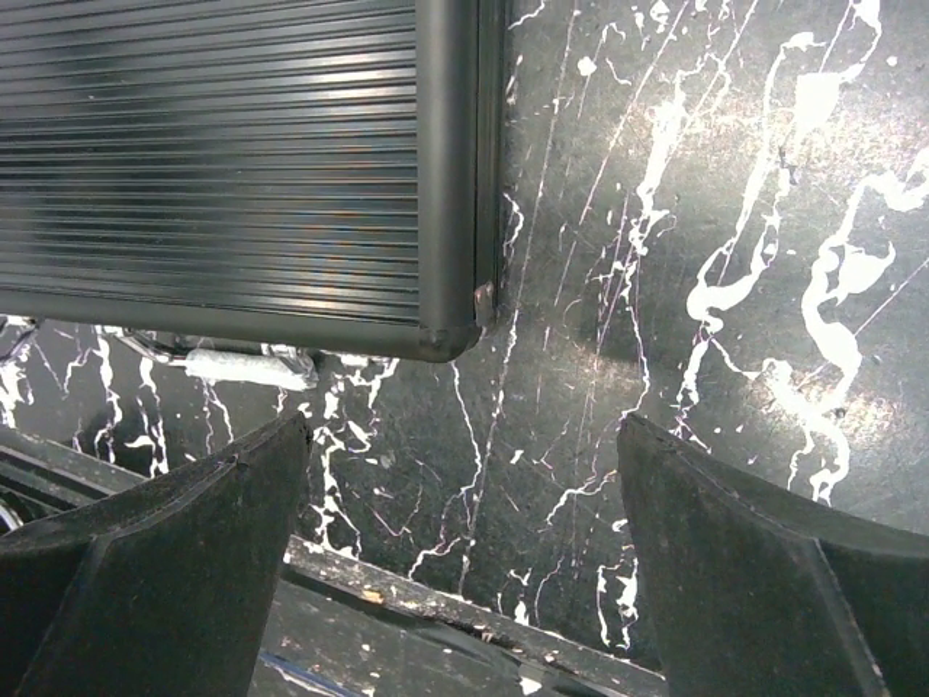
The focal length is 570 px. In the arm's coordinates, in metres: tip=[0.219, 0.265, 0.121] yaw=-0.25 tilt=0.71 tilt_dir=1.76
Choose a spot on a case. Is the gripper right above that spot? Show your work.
Case: pixel (256, 170)
Going straight down, the gripper lands at: (547, 345)
Gap right in the image: about -0.092 m
Gap up in the image: about 0.070 m
Image right, in the arm's axes = (cos(yaw), sin(yaw)) = (cos(-0.25), sin(-0.25)) = (0.969, -0.247)
Image up, in the arm's axes = (-sin(yaw), cos(yaw)) = (0.247, 0.969)
Move = gap right * image right + gap up * image up = -0.092 * (0.969, -0.247) + 0.070 * (0.247, 0.969) = (-0.072, 0.091) m
Goal = tip + move = (0.219, 0.265) + (-0.072, 0.091) = (0.147, 0.356) m
Length of the move = sqrt((-0.072)^2 + 0.091^2) = 0.116 m
Lined up (within 0.02 m)? 0.116 >= 0.02, so no
